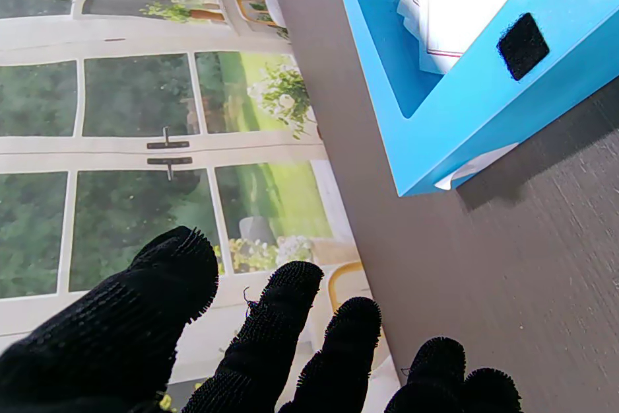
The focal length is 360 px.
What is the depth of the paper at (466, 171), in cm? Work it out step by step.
True size ≈ 5.9 cm
Opposite edges: (439, 188), (509, 145)
Size in pixels = √((509 − 439)² + (188 − 145)²) = 82 px
Depth = focal length × true size ÷ size in pixels = 360 × 5.9 ÷ 82 = 25.9 cm
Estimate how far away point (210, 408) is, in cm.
9.9
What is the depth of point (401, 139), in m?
0.30
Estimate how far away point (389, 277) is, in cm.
47.7
